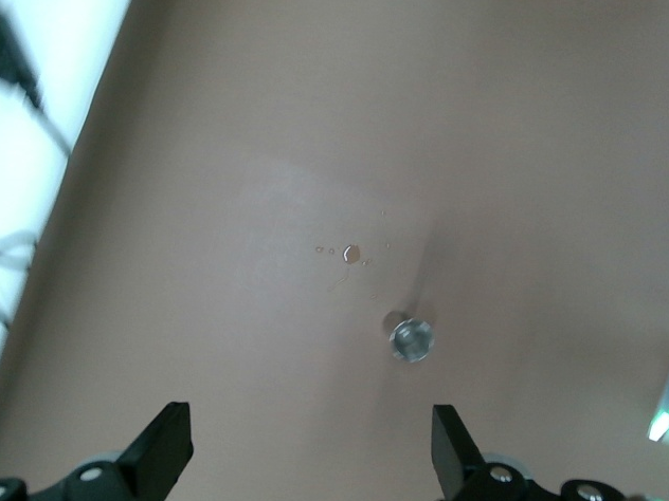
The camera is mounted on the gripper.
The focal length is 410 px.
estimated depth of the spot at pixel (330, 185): 58.7 cm
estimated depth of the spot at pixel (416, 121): 59.2 cm
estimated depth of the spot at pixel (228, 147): 58.5 cm
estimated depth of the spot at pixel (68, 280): 57.7 cm
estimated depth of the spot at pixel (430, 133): 59.2 cm
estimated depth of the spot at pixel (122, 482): 10.2 cm
